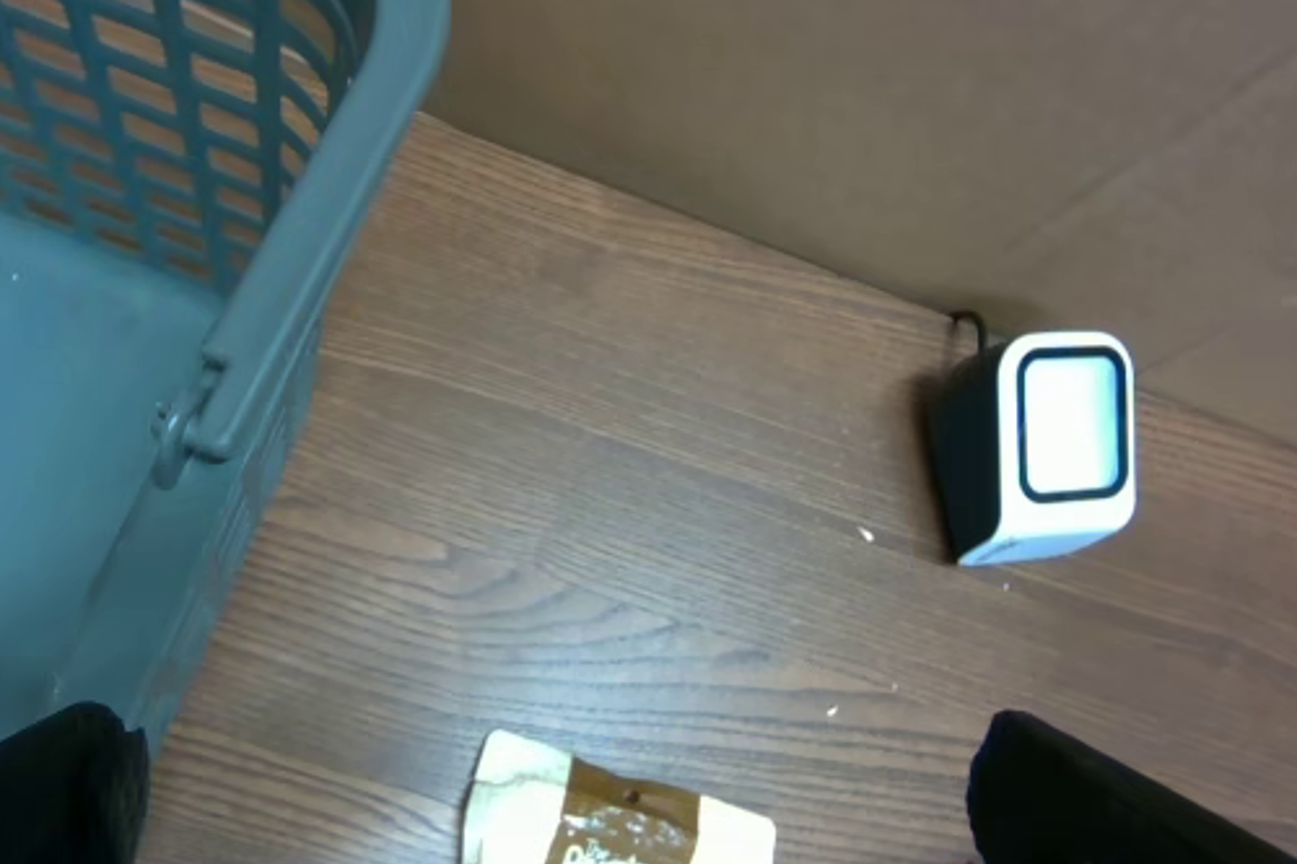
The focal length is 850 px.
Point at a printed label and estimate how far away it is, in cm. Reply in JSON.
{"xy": [623, 841], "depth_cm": 40.4}
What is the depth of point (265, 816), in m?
0.40
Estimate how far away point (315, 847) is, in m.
0.40
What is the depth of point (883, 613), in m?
0.49
